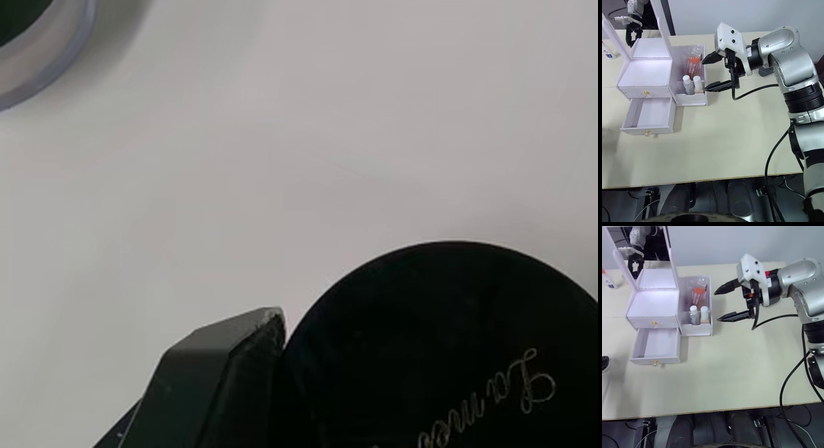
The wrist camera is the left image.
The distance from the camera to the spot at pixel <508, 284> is 82 mm.
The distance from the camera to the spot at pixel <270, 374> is 84 mm.
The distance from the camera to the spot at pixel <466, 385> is 77 mm.
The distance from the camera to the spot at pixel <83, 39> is 152 mm.
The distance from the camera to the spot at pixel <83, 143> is 145 mm.
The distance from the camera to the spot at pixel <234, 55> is 152 mm.
